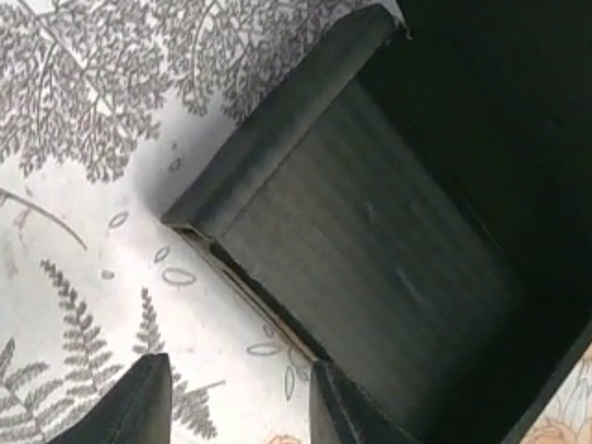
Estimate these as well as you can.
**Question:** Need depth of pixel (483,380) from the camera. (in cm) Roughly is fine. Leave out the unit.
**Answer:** 27

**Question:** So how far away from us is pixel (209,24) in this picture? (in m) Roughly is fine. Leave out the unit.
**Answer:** 0.22

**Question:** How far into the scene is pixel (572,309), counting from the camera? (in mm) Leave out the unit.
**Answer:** 269

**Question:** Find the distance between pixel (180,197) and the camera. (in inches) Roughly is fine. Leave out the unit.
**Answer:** 9

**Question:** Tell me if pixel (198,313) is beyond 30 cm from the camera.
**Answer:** no

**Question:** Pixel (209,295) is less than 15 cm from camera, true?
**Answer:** no

